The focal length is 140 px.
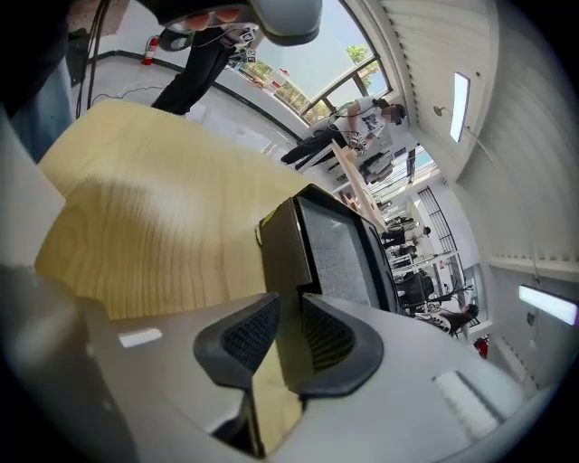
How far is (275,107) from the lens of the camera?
371.7cm

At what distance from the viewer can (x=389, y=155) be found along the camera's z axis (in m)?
5.49

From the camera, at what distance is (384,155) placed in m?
5.45

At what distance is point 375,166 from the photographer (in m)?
6.03

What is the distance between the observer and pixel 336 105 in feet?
13.59

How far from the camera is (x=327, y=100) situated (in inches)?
156.26
